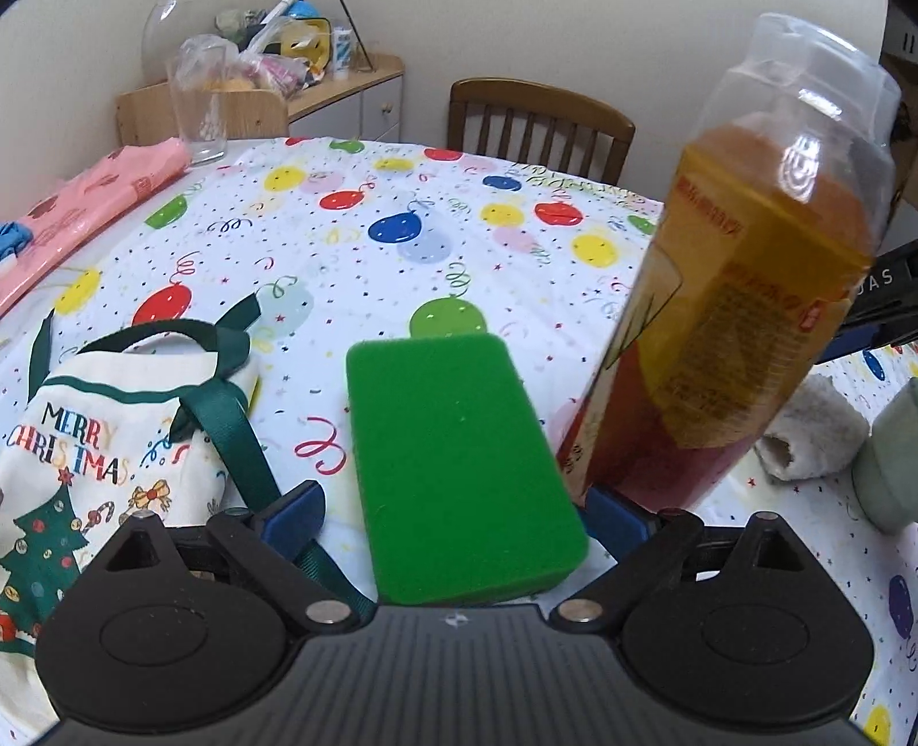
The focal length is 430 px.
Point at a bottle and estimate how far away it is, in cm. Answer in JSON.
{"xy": [760, 255], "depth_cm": 7.4}
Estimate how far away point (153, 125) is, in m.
0.431
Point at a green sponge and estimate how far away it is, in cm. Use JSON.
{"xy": [470, 516], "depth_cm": 12.7}
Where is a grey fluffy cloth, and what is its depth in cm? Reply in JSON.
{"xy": [817, 434], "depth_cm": 16.9}
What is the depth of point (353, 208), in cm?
31.6
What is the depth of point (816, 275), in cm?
6.8
